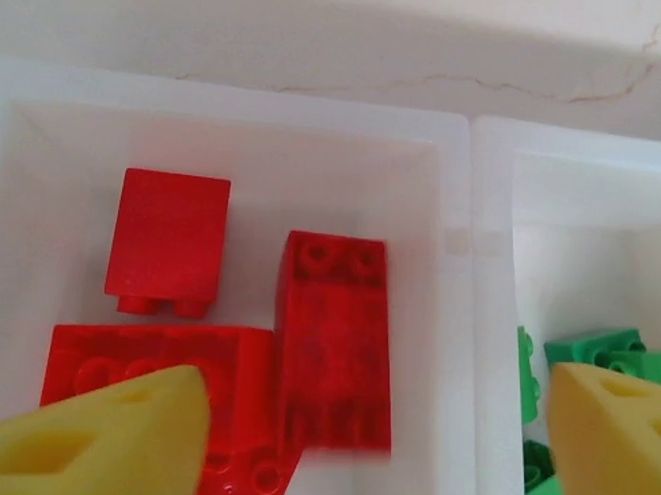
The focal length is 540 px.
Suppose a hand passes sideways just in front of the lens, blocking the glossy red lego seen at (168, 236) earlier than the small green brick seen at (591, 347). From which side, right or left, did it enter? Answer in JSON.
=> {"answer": "left"}
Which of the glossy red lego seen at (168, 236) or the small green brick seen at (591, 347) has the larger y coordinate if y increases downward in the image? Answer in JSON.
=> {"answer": "the small green brick"}
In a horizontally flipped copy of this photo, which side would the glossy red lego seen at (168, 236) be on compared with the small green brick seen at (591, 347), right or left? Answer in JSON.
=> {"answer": "right"}
